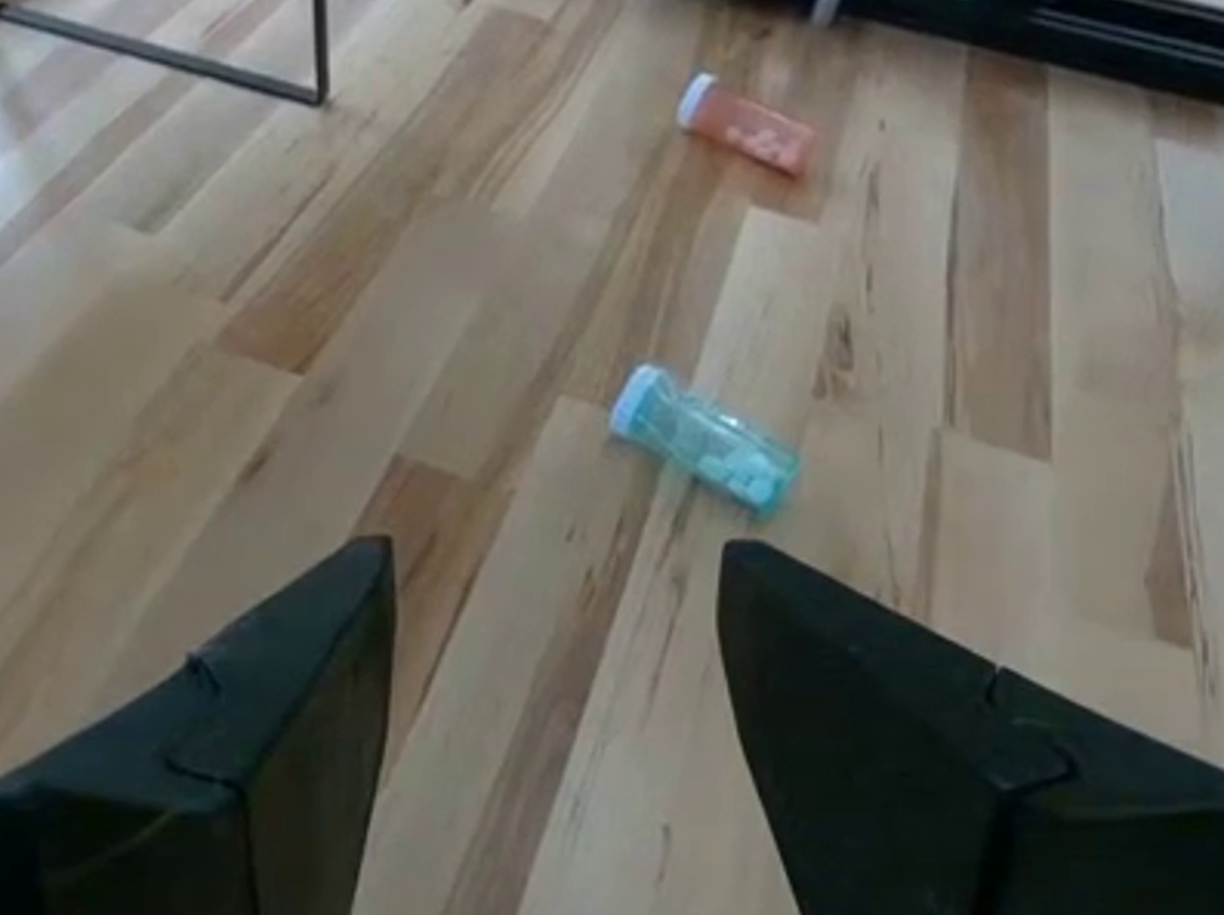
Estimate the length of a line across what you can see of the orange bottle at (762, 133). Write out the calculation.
True size ≈ 6.2 cm
Edges: (686, 95), (805, 155)
Size in pixels = √((805 − 686)² + (155 − 95)²) = 133 px
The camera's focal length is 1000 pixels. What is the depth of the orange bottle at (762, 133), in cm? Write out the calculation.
Distance = focal length × true size ÷ size in pixels = 1000 × 6.2 ÷ 133 = 46.6 cm
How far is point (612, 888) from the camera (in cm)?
25.9
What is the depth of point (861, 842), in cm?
7.7
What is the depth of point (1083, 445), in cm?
36.7
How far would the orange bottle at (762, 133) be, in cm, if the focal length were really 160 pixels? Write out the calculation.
Distance = focal length × true size ÷ size in pixels = 160 × 6.2 ÷ 133 = 7.5 cm
